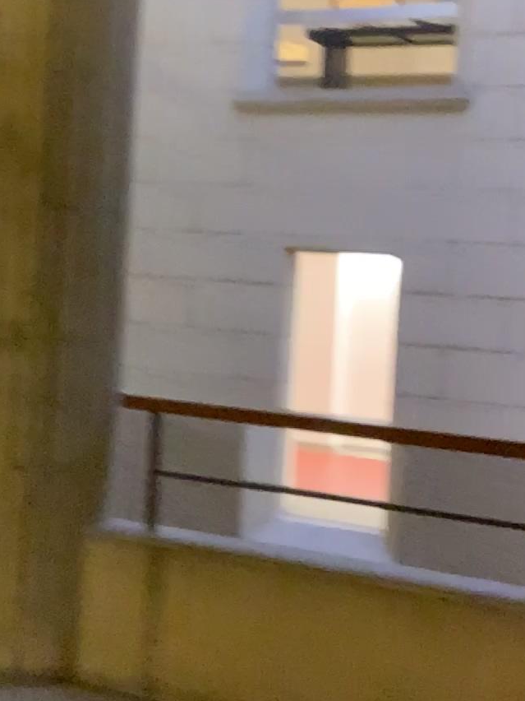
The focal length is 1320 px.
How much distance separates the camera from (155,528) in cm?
425

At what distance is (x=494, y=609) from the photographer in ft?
12.5

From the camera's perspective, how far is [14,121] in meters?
4.11

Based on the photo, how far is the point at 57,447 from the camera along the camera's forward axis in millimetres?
4259

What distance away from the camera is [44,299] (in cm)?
419

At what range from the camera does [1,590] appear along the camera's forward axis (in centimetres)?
425

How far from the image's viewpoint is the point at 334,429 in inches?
160
